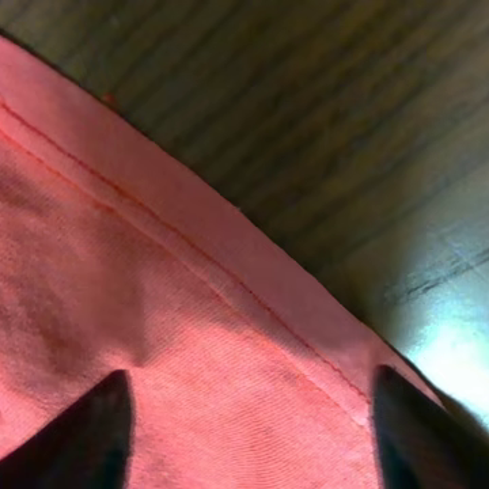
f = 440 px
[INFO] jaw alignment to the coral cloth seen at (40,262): left: 1.8 inches; up: 1.1 inches
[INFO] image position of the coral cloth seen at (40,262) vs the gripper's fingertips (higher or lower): higher
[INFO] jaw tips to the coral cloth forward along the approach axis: 0.6 inches
